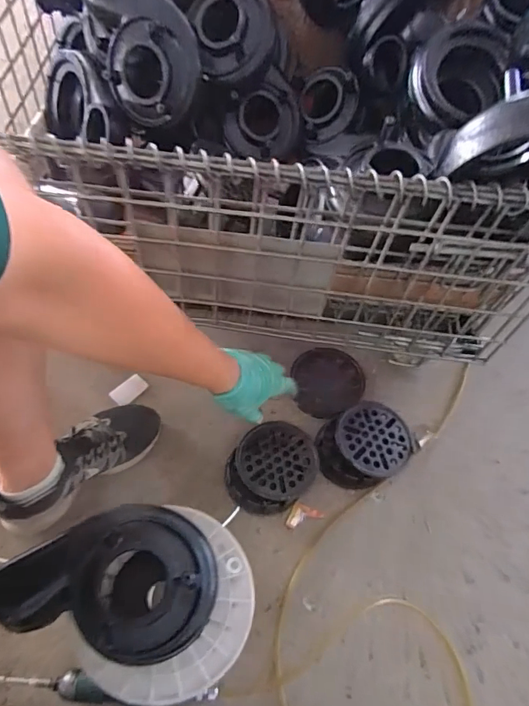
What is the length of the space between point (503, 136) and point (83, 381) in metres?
0.68

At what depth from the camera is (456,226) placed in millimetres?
519

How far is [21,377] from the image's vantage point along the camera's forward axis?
0.41 meters

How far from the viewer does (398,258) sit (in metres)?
0.57

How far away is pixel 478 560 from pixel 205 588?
49.4 cm

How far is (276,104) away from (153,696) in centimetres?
86.5

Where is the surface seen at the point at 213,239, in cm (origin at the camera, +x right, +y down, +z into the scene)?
(-6.4, -12.4, 52.8)

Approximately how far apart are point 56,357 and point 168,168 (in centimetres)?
43.7

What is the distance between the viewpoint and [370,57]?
2.586 feet

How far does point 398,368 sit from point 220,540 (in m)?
0.55

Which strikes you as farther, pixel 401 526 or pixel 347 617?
pixel 401 526

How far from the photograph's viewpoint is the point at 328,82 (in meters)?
0.82

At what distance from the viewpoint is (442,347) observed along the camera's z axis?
2.138 feet

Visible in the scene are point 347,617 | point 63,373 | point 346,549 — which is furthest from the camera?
point 63,373

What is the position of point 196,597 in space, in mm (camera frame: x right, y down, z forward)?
(-65, 238, 357)

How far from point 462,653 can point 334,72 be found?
0.95 meters

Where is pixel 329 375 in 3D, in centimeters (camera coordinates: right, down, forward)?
(11.9, 5.5, 79.4)

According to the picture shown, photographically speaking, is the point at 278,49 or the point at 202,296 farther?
the point at 278,49

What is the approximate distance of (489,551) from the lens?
2.115ft

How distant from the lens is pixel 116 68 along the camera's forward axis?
699 millimetres

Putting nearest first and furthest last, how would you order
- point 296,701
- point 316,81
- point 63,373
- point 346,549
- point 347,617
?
point 296,701 < point 347,617 < point 346,549 < point 63,373 < point 316,81

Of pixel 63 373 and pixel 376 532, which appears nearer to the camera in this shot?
pixel 376 532

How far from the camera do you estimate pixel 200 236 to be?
0.53 m
